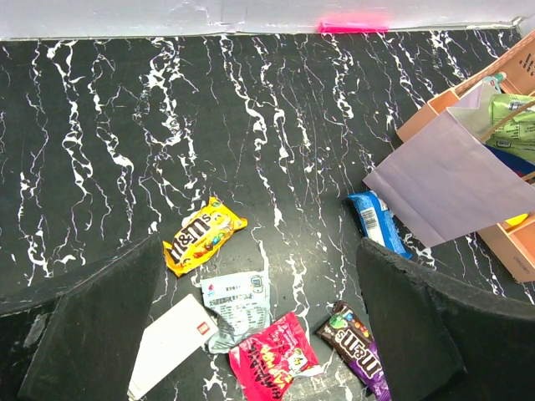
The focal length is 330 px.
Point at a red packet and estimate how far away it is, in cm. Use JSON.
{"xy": [276, 355], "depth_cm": 40.6}
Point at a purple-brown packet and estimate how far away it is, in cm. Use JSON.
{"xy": [344, 332], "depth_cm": 42.9}
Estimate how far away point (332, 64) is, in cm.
62.4
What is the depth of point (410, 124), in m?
0.56
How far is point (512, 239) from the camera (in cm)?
55.3
